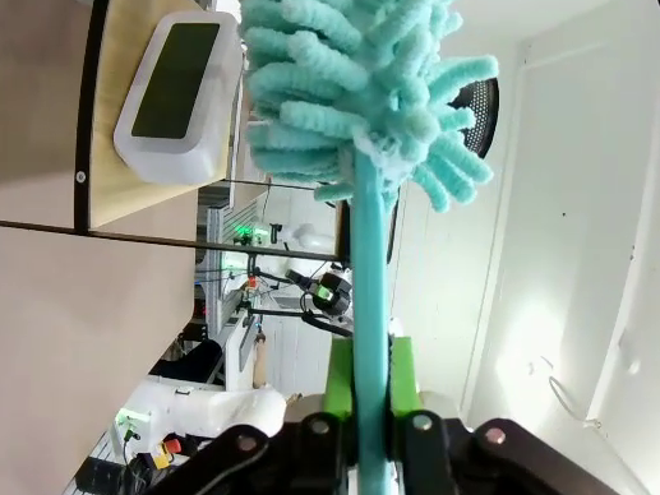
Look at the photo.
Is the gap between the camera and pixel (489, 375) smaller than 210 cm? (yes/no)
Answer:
No
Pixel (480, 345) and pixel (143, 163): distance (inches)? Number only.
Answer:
164.0
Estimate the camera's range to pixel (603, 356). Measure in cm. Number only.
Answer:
212.6
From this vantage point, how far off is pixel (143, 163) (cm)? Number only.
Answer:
30.9
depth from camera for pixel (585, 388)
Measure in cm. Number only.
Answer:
226.2
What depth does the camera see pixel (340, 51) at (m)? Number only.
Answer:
0.114
